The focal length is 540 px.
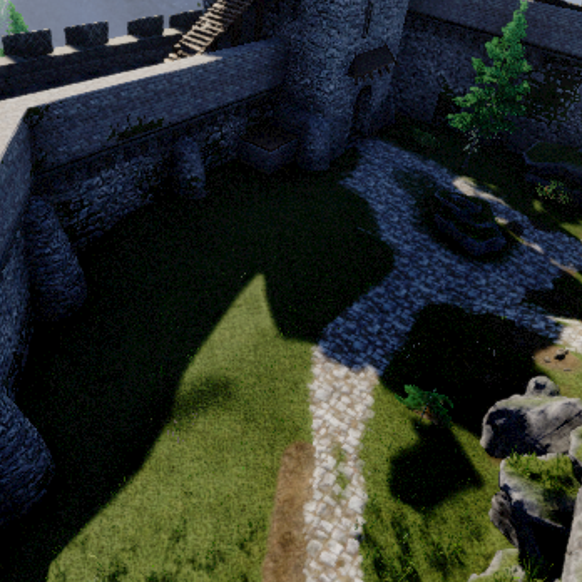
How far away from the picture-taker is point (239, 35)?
29.3 m

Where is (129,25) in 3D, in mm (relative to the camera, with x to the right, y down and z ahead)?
(-8293, -13754, 26354)

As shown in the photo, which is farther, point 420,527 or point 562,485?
point 420,527

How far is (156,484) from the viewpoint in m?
18.1

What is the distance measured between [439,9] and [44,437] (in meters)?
36.1

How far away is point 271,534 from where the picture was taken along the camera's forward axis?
16.2m

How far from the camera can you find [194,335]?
21.6 metres

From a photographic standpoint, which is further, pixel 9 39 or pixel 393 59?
pixel 393 59

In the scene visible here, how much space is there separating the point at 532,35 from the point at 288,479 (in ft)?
109

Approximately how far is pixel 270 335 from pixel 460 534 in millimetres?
9256

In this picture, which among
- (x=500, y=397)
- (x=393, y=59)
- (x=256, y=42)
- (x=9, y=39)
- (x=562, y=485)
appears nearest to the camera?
(x=562, y=485)

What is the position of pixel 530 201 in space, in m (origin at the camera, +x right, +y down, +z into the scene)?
(14.98, -5.68, 31.96)

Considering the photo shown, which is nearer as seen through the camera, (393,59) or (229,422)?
(229,422)

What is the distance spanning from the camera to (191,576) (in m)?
15.7

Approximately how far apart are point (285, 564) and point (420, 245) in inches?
634

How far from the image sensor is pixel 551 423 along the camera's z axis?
1643 centimetres

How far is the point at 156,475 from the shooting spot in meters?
18.4

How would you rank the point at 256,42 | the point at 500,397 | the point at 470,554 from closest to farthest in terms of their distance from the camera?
the point at 470,554
the point at 500,397
the point at 256,42

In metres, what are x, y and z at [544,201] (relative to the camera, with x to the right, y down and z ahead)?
(16.01, -5.74, 32.30)

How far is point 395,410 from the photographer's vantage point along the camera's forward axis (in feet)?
61.9

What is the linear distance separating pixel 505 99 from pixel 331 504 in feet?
86.5

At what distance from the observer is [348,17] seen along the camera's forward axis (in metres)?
27.6

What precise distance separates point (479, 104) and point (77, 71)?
2208 cm
